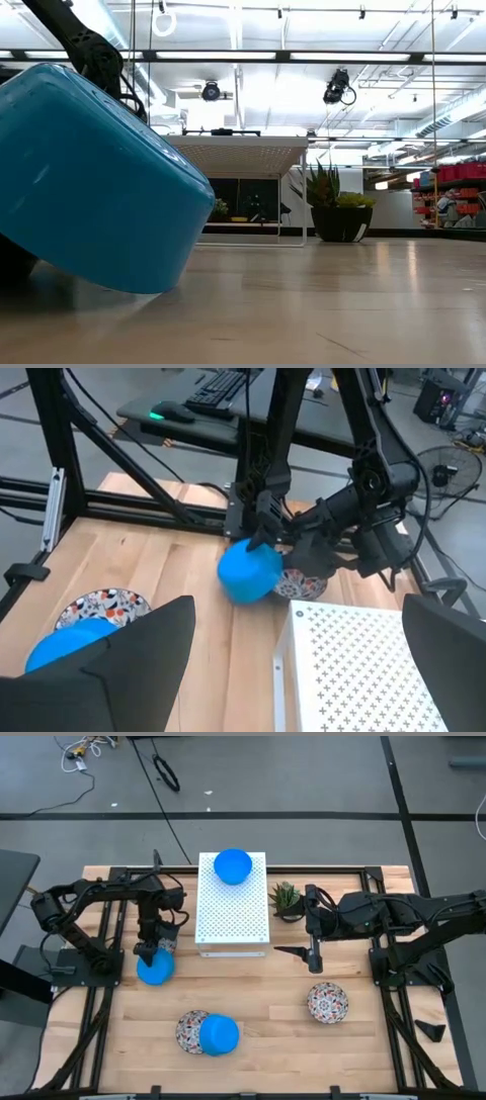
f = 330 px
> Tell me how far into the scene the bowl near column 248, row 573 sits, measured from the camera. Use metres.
About 0.532m.
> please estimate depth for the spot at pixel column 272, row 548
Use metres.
About 0.541m.
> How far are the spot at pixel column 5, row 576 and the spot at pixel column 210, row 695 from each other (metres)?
About 0.394m.
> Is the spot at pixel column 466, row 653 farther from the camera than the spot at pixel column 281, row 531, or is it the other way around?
The spot at pixel column 281, row 531.
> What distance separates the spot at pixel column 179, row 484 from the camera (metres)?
About 0.842m.
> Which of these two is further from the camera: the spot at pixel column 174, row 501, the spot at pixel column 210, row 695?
The spot at pixel column 174, row 501.
